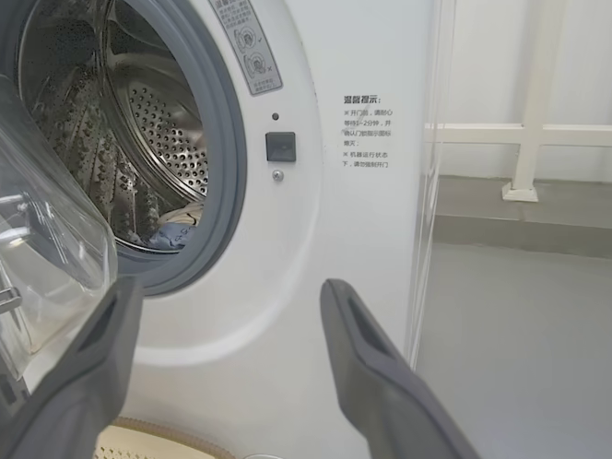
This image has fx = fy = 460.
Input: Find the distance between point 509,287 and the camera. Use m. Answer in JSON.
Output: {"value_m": 0.930}
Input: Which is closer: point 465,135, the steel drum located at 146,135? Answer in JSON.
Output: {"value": "steel drum located at 146,135"}
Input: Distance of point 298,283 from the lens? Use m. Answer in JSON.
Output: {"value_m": 0.355}
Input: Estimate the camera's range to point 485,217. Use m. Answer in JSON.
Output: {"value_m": 0.997}
